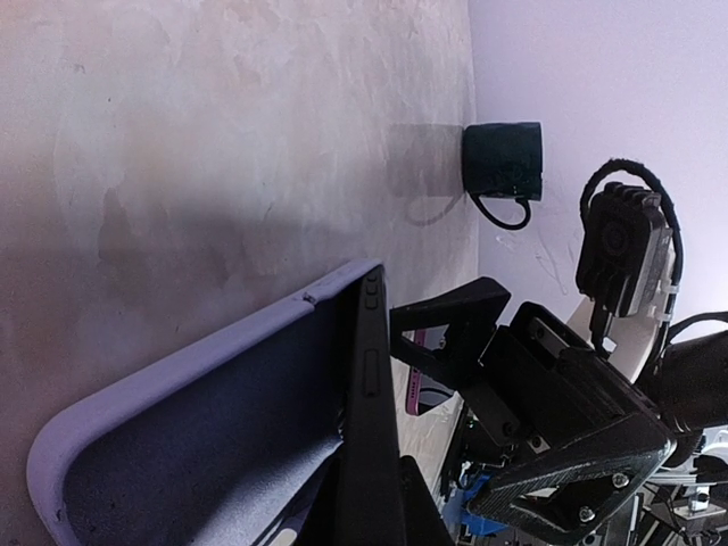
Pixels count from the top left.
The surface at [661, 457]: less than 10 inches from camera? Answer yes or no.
Yes
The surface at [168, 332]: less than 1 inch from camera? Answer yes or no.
No
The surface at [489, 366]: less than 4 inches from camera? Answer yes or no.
No
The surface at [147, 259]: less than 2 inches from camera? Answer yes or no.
No
